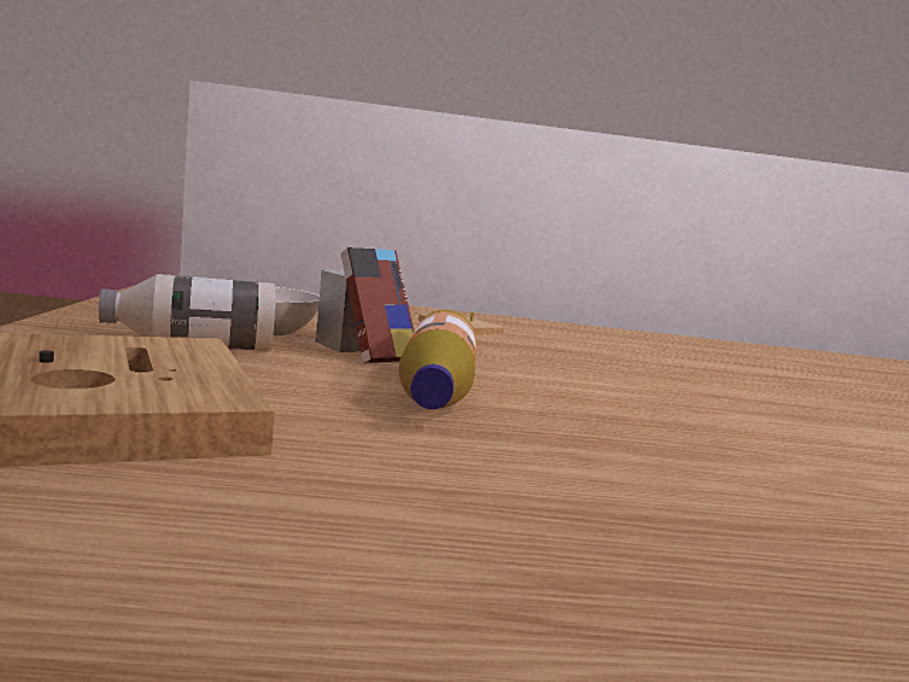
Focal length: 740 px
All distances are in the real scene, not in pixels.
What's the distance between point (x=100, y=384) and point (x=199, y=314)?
19 cm

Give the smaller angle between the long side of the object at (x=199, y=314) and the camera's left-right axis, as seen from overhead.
17°

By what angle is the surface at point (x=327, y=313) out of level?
90°

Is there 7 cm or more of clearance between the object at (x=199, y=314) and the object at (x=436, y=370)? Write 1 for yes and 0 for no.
1

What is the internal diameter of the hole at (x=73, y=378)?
5 cm

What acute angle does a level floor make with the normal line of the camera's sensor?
10°

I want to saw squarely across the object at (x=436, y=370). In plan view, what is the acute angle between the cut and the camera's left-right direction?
1°

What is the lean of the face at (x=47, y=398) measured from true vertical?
90°

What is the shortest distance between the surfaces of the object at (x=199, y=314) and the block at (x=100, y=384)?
6 cm

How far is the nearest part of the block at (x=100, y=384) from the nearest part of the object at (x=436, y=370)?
10 cm

